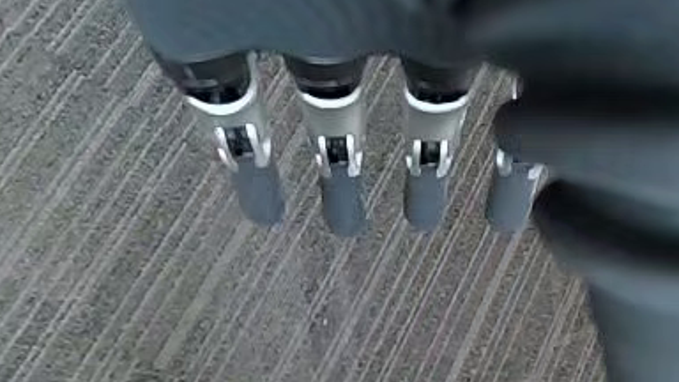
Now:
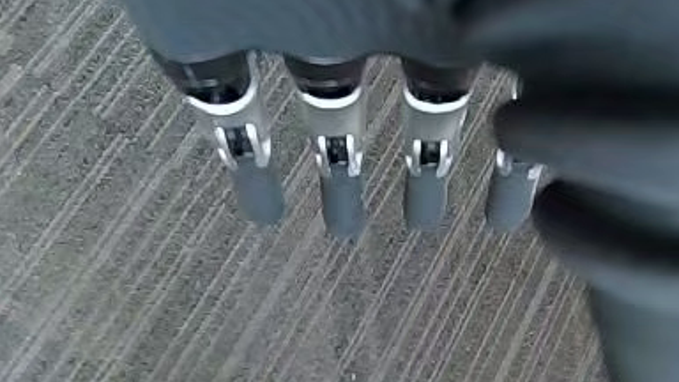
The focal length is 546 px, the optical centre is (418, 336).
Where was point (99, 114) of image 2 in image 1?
[53, 50]
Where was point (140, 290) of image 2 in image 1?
[100, 230]
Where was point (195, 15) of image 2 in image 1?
on the gripper
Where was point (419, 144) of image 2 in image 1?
on the gripper
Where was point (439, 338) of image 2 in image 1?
[413, 283]
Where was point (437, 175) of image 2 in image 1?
on the gripper
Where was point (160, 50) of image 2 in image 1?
on the gripper
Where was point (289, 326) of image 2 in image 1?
[257, 268]
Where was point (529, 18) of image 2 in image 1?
on the gripper
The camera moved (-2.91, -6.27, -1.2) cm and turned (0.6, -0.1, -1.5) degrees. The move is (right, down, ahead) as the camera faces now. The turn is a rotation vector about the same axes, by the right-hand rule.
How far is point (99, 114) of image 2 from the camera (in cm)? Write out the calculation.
Same point in image 1: (53, 50)
Lens distortion: small
With the camera's turn undone = (53, 50) rotated by (-0.6, 0.1, 1.5) degrees = (64, 48)
Disparity in y = 48 − 114 = -66 px
Pixels from centre = 48 − 336 = -288 px
Depth = (focal length × move down − pixels from centre × move ahead) / disparity = (546 × (-6.27) − (-288) × (-1.2)) / (-66) = (-3423.42 − 345.6) / (-66) = -3769.02 / (-66) = 57.1 cm
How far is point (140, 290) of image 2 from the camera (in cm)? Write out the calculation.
Same point in image 1: (100, 230)
Lens distortion: small
With the camera's turn undone = (100, 230) rotated by (-0.6, 0.1, 1.5) degrees = (105, 228)
Disparity in y = 228 − 290 = -62 px
Pixels from centre = 228 − 336 = -108 px
Depth = (focal length × move down − pixels from centre × move ahead) / disparity = (546 × (-6.27) − (-108) × (-1.2)) / (-62) = (-3423.42 − 129.6) / (-62) = -3553.02 / (-62) = 57.3 cm
